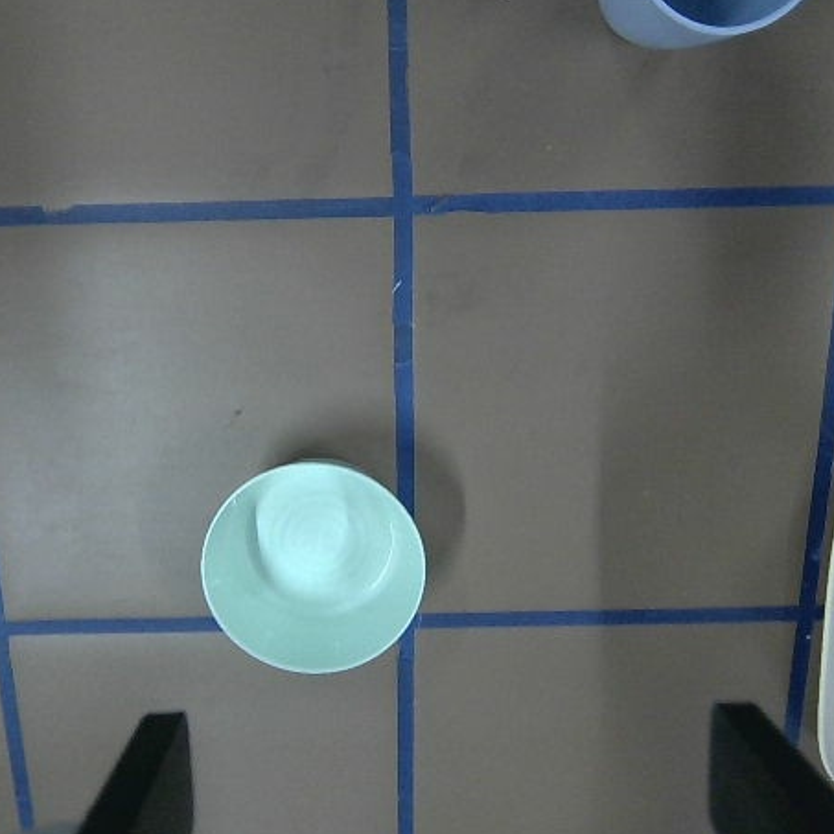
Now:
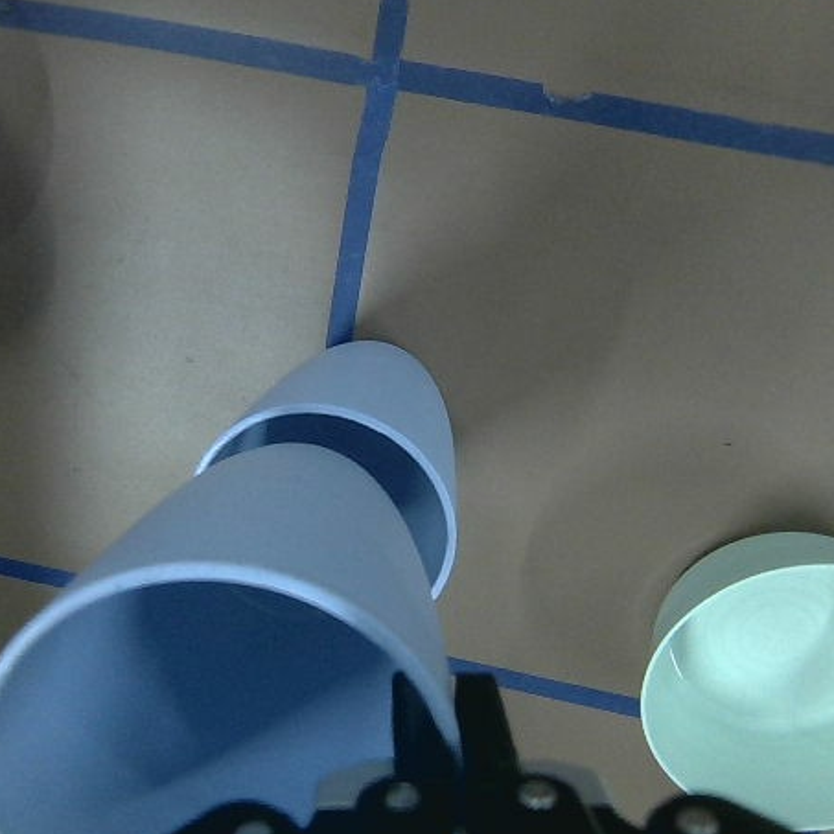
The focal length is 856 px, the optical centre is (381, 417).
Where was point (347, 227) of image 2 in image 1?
out of view
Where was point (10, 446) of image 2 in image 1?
out of view
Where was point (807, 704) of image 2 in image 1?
[361, 588]
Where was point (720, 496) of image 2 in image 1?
[247, 449]
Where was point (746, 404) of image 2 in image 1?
[239, 382]
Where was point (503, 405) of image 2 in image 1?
[85, 419]
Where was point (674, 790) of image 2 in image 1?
[303, 683]
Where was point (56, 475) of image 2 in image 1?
out of view
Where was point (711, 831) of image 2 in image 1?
on the gripper
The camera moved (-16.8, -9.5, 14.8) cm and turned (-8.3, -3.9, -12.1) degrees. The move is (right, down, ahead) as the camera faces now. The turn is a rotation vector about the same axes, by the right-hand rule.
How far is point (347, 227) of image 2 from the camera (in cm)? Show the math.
Same point in image 1: out of view, so can't triangulate
Depth by eye ≈ 31.6 cm
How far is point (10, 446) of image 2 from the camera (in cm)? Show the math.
Same point in image 1: out of view, so can't triangulate
Depth by eye ≈ 37.3 cm
